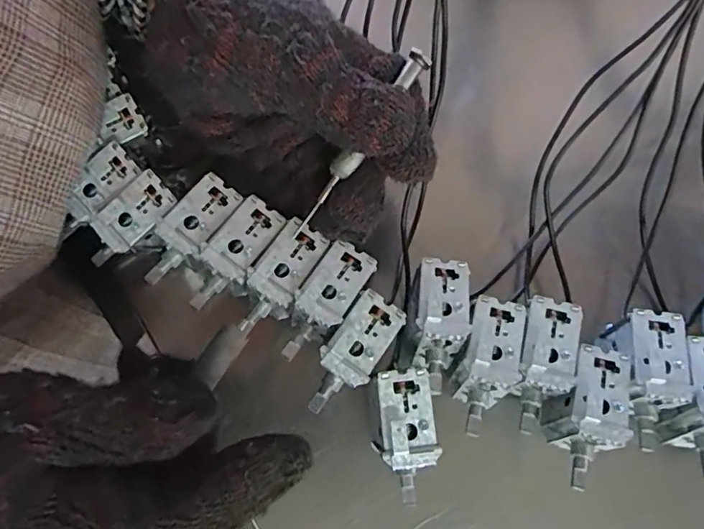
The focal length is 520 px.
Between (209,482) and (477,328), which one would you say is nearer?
(209,482)

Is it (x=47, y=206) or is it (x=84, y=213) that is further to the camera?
(x=84, y=213)

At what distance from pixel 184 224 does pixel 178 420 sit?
9.3cm

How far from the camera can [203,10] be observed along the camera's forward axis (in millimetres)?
213

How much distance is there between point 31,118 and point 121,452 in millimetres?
138

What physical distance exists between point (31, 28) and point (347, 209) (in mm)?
142

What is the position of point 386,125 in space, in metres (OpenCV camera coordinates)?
(0.013, -0.055, 0.204)

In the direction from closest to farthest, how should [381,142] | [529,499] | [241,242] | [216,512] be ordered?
[216,512] → [381,142] → [241,242] → [529,499]

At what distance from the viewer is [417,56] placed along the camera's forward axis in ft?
0.745

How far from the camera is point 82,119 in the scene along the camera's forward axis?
230mm

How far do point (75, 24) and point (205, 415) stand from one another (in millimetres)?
174

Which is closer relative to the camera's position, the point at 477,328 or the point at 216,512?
the point at 216,512

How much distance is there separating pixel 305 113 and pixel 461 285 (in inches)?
3.92

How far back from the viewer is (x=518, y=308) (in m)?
0.227

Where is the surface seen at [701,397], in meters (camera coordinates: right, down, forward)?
(0.141, 0.053, 0.210)

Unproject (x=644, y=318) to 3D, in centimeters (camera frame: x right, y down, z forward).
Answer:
(12.7, 2.3, 22.6)

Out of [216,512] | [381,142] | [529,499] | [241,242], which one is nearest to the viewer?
[216,512]

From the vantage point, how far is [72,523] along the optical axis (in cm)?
16.5

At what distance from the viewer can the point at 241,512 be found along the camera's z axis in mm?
181

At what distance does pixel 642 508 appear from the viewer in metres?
1.000

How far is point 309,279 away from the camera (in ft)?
0.733

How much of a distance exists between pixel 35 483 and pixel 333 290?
12.6 cm

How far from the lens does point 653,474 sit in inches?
40.21
